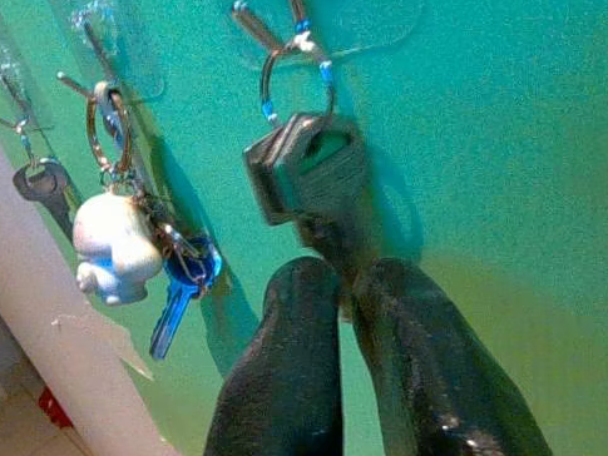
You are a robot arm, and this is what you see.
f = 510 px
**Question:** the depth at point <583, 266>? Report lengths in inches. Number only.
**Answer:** 3

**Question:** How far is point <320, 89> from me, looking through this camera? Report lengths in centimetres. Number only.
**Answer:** 11

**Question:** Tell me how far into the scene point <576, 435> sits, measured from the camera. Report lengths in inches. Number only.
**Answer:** 4

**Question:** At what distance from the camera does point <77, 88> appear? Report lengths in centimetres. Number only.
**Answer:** 16

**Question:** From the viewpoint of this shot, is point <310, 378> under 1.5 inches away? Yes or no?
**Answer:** no

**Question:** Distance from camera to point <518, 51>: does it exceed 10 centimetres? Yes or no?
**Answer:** no

